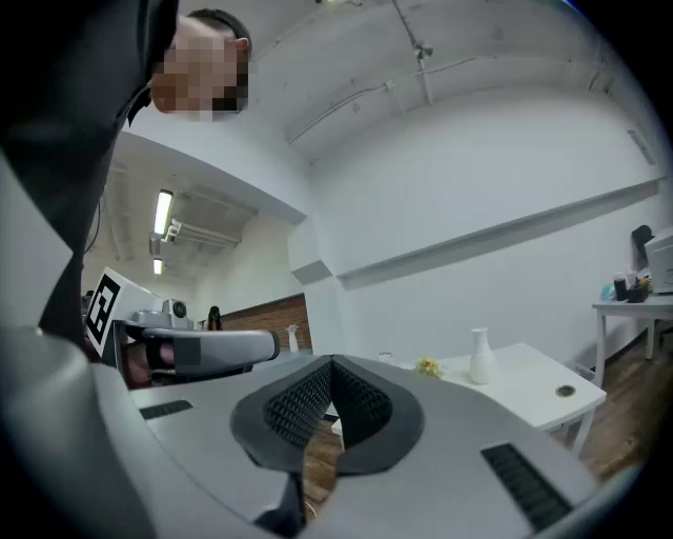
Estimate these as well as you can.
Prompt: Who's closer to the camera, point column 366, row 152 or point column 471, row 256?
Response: point column 471, row 256

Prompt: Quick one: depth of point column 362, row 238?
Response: about 4.6 feet

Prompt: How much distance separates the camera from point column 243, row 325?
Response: about 7.9 feet

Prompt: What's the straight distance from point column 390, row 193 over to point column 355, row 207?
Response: about 1.2 feet

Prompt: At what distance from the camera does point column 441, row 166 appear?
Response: about 3.6 feet

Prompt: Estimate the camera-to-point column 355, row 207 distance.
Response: about 4.8 feet

